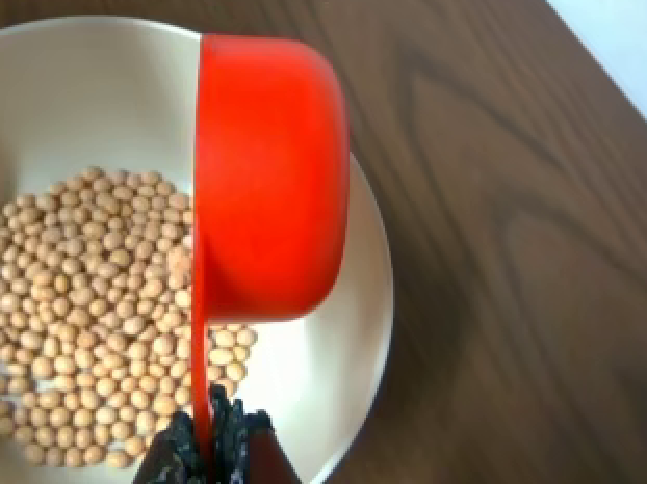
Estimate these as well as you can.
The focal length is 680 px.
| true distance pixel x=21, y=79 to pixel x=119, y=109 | 3.7 cm |
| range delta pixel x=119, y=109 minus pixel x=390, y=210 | -9.6 cm |
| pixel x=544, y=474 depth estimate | 30.5 cm |
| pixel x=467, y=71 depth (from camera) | 38.0 cm |
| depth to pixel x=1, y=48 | 20.0 cm |
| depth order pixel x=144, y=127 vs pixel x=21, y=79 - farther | Pixel x=144, y=127 |
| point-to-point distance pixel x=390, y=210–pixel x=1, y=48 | 19.3 cm |
